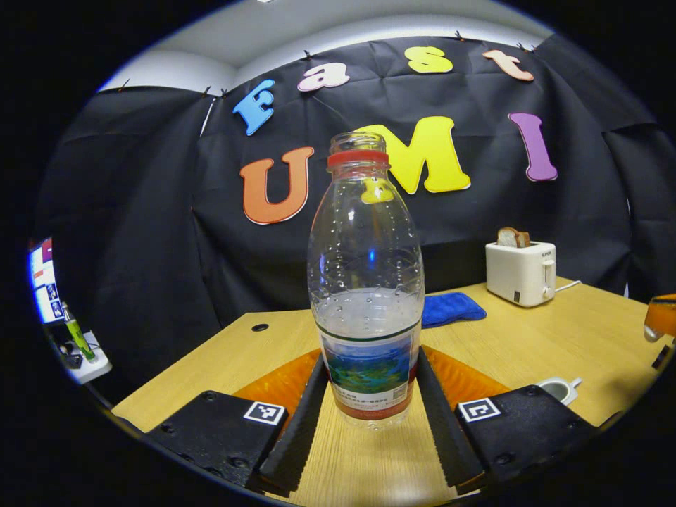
Query: Next, the distance between pixel 447,167 and pixel 216,389. Give it in cm. Round it. Digits only.
Result: 81
Query: Next, the distance between pixel 494,319 and pixel 183,218. Give it in cm. Round it. Digits only.
Result: 105
Query: Next, the distance between pixel 297,319 and pixel 305,118. Give it in cm. Round it. Digits only.
Result: 78
